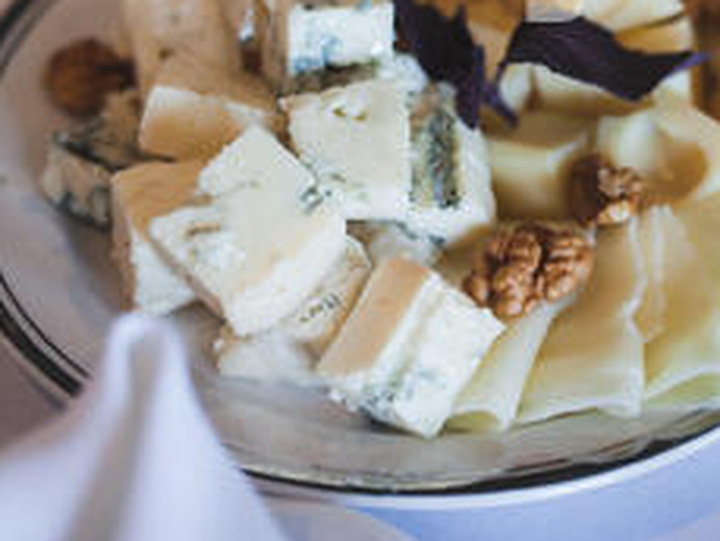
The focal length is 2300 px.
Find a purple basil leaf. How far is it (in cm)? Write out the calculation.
Location: (595, 58)
Endpoints: (510, 39), (702, 61)
Apparent size = √((702 − 510)² + (61 − 39)²) = 193 px
Physical size ≈ 3.7 cm
Distance from the camera = focal length × physical size ÷ apparent size = 2300 × 3.7 ÷ 193 = 44.1 cm
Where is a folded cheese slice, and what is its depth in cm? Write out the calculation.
Location: (595, 341)
Endpoints: (561, 413), (636, 228)
Apparent size = √((636 − 561)² + (413 − 228)²) = 200 px
Physical size ≈ 3.6 cm
Distance from the camera = focal length × physical size ÷ apparent size = 2300 × 3.6 ÷ 200 = 41.4 cm
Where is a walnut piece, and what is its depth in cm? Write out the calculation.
Location: (529, 268)
Endpoints: (466, 294), (592, 243)
Apparent size = √((592 − 466)² + (294 − 243)²) = 136 px
Physical size ≈ 2.5 cm
Distance from the camera = focal length × physical size ÷ apparent size = 2300 × 2.5 ÷ 136 = 42.3 cm
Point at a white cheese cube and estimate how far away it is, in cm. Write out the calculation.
Location: (253, 234)
Endpoints: (237, 331), (268, 133)
Apparent size = √((268 − 237)² + (331 − 133)²) = 200 px
Physical size ≈ 3.6 cm
Distance from the camera = focal length × physical size ÷ apparent size = 2300 × 3.6 ÷ 200 = 41.4 cm
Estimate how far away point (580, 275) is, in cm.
43.0
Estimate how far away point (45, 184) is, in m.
0.448
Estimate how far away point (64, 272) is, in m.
0.435
